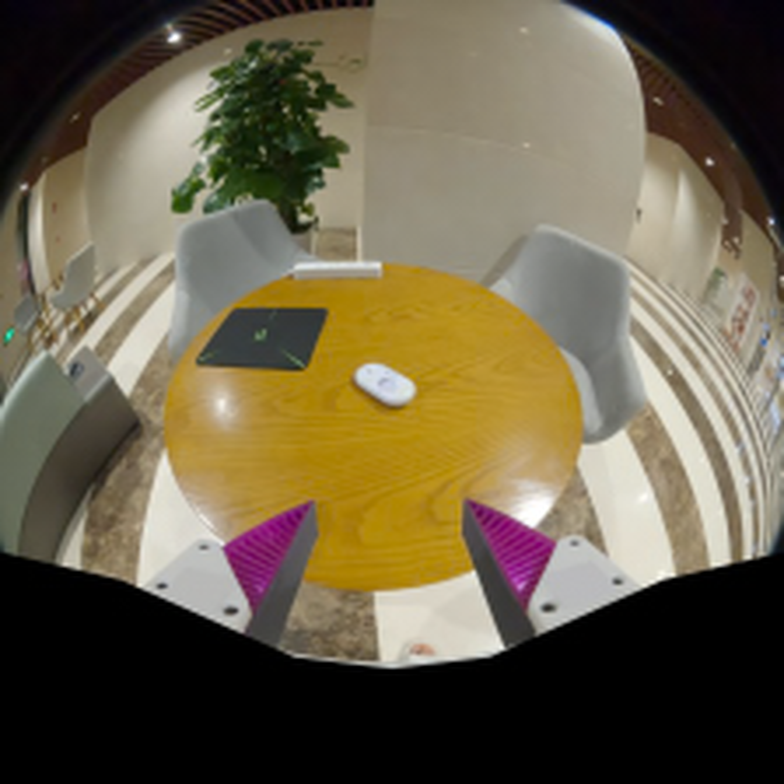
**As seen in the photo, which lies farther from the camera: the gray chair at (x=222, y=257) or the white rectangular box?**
The gray chair.

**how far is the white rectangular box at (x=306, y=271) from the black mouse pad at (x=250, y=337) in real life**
27.7cm.

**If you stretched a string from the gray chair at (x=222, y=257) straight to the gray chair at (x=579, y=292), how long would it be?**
150.9cm.

